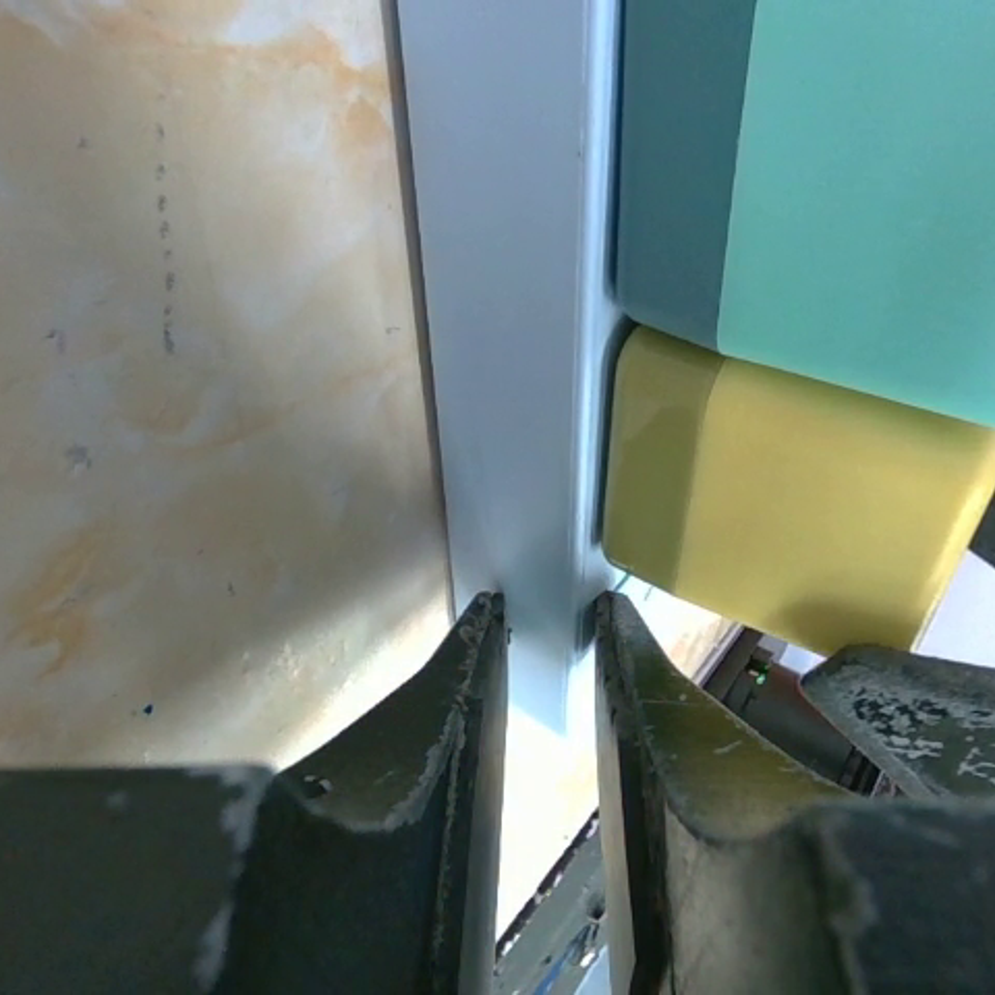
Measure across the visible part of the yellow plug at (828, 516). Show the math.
Physical size ≈ 4.4 cm
Edges: (607, 454), (962, 555)
Size in the image = √((962 − 607)² + (555 − 454)²) = 369 px
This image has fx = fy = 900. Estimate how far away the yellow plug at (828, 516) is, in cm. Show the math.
Distance from the camera = focal length × physical size ÷ size in the image = 900 × 4.4 ÷ 369 = 10.7 cm
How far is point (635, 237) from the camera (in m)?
0.096
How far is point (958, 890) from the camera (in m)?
0.035
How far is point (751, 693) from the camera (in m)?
0.419
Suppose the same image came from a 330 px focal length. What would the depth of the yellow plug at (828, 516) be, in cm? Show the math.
Distance from the camera = focal length × physical size ÷ size in the image = 330 × 4.4 ÷ 369 = 3.9 cm
